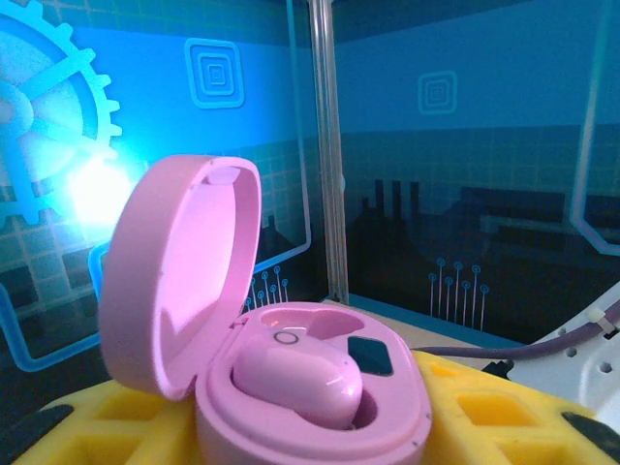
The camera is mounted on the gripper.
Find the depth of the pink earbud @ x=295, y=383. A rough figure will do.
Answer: It's roughly 6 cm from the lens.
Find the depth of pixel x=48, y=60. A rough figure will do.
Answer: It's roughly 49 cm from the lens.
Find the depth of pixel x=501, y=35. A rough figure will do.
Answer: It's roughly 62 cm from the lens.
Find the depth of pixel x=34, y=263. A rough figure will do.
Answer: It's roughly 50 cm from the lens.
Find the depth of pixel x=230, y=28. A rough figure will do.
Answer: It's roughly 68 cm from the lens.
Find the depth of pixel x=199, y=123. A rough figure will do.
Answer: It's roughly 66 cm from the lens.
